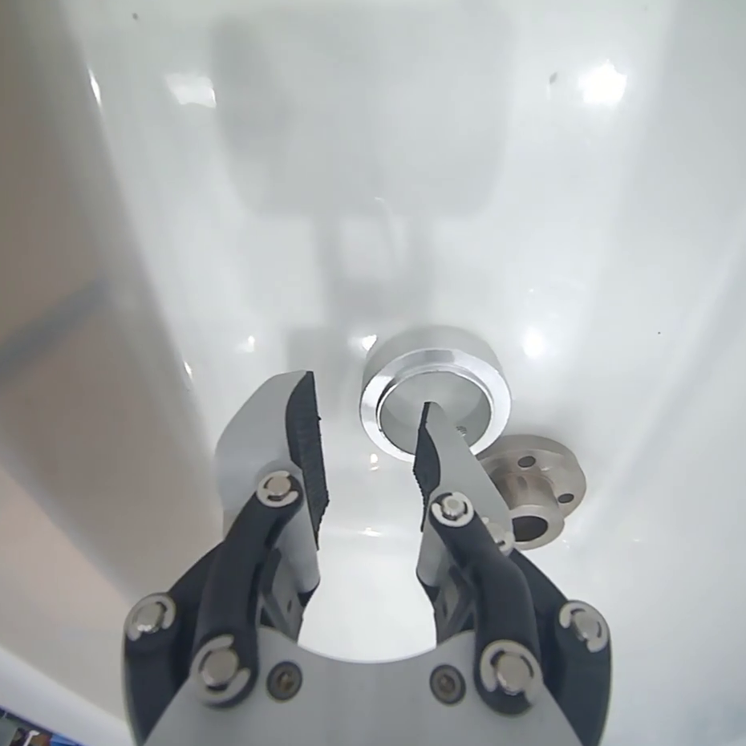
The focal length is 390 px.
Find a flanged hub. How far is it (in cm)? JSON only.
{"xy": [541, 479], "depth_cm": 14.1}
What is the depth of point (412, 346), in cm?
12.0
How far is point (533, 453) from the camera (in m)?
0.142
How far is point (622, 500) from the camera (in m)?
0.151
